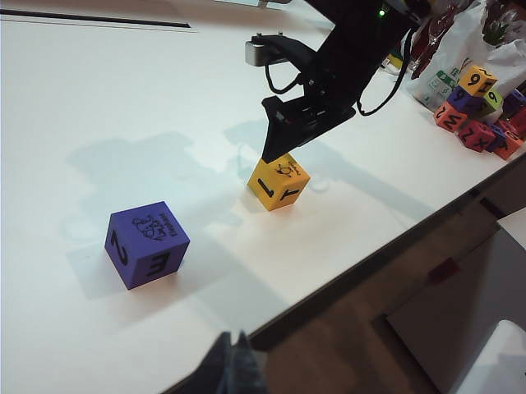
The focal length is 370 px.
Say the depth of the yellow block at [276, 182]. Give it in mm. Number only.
456

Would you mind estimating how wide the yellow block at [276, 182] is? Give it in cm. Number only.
6.7

